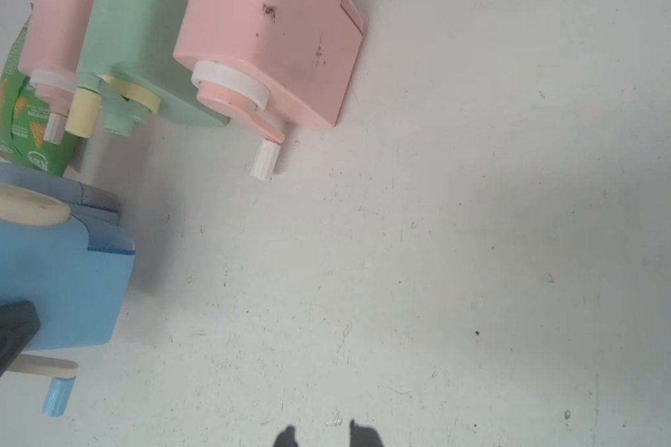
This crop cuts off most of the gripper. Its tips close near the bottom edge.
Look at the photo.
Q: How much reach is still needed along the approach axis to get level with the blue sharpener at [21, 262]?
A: Close to 107 mm.
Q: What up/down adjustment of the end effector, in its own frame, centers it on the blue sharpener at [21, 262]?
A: Move the gripper 33 mm down.
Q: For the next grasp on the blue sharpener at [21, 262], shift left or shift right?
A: Should be left.
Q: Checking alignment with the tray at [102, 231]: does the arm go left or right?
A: Hmm, left.
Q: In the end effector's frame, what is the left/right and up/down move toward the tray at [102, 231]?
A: It's 108 mm left and 40 mm down.
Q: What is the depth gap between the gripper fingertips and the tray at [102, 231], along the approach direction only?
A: 145 mm.
